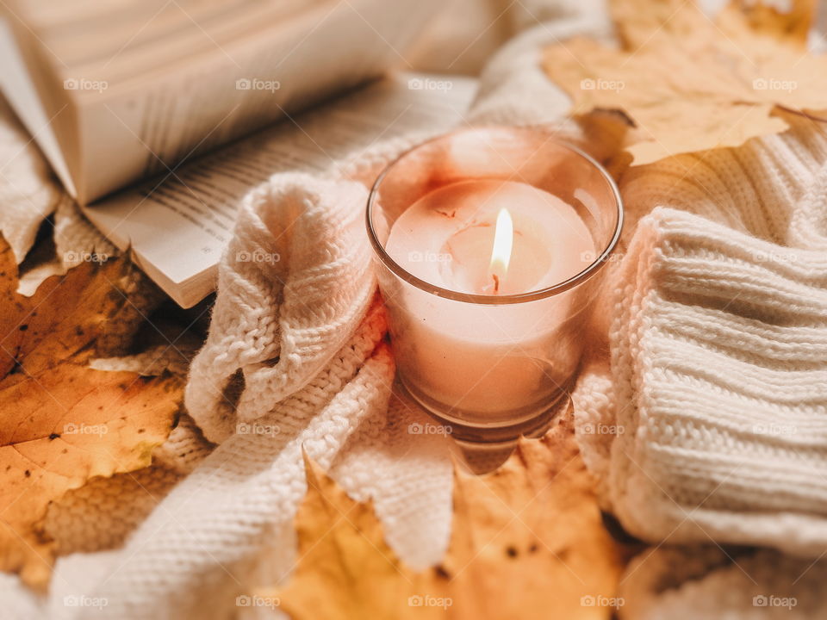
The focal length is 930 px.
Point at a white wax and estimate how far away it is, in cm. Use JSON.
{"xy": [463, 263], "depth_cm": 26.1}
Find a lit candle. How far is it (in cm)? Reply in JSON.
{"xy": [490, 274], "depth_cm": 25.3}
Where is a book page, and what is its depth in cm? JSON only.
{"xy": [229, 173], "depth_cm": 33.4}
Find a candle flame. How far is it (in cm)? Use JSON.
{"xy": [501, 246], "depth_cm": 25.0}
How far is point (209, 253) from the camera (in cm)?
29.1
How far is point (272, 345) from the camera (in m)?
0.259
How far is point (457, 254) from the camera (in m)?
0.263
